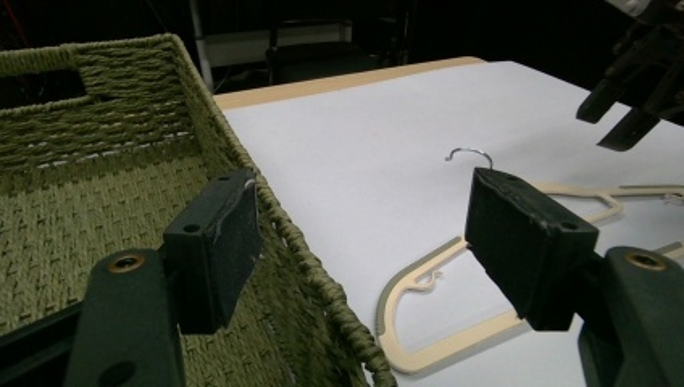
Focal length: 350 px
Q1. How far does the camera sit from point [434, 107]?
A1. roughly 20.3 in

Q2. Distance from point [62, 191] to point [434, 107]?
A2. roughly 18.1 in

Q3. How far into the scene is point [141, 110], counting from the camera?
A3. roughly 14.4 in

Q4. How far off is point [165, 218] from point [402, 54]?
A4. roughly 54.4 in

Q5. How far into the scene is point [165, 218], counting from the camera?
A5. roughly 12.1 in

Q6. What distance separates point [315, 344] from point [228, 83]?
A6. roughly 75.4 in

